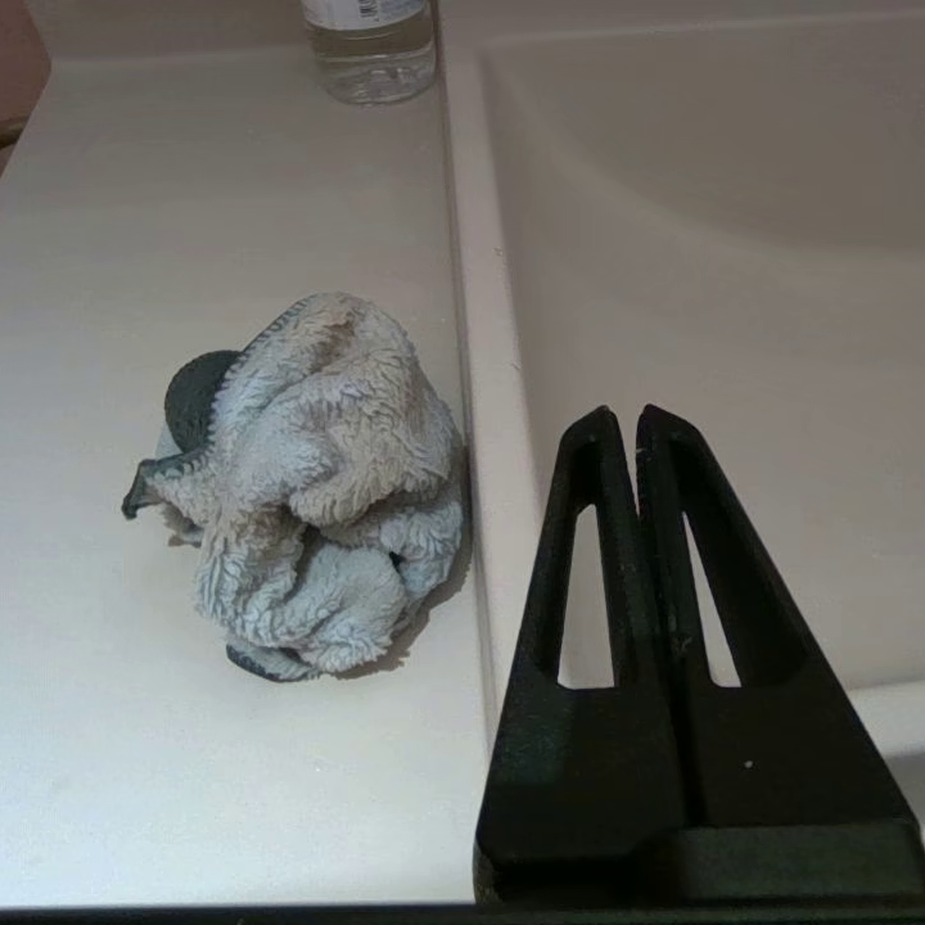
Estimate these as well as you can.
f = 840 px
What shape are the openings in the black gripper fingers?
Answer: Long, narrow and tapered
Does the towel seen at [311, 482] measure less than 20 cm from side to side? Yes or no?
Answer: yes
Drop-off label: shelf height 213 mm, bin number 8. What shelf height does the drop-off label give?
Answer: The label gives a shelf height of 213 mm.
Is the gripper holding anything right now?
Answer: No, the gripper's fingers are together with nothing held between them.
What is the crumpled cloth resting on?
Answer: The cloth is on the light-coloured counter, next to the raised edge of the basin.
